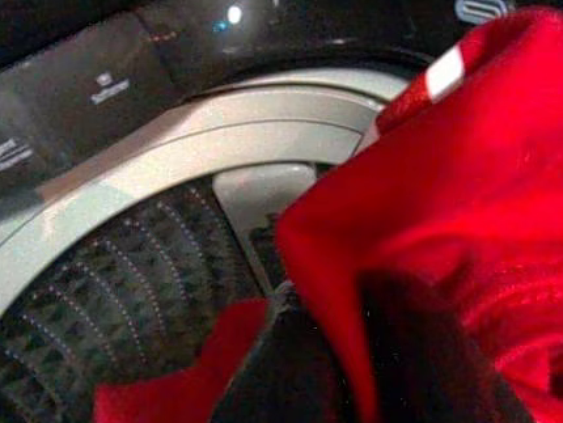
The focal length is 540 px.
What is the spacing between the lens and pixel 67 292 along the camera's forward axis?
48.1cm

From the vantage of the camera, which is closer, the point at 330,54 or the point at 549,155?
the point at 549,155

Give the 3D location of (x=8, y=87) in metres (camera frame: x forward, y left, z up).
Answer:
(0.331, 0.163, 0.074)

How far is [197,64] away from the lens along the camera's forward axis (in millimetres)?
401

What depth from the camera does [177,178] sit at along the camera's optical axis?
0.458 m

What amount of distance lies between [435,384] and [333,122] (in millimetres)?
416

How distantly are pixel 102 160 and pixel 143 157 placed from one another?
0.031m

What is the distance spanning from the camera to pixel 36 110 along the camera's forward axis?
1.136 ft

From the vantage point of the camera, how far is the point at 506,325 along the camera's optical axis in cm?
9.0

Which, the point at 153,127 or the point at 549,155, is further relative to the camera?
the point at 153,127

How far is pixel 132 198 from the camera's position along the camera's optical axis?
0.450m

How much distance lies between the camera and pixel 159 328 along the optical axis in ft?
1.902

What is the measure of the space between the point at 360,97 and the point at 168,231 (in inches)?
8.68

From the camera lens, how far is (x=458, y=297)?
91 mm

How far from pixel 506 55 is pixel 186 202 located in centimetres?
44.4

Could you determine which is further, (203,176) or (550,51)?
(203,176)

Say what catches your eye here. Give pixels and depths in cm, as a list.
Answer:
- grey drum [84, 321]: 50.9 cm

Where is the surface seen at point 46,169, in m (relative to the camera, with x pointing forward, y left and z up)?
(0.368, 0.157, 0.028)
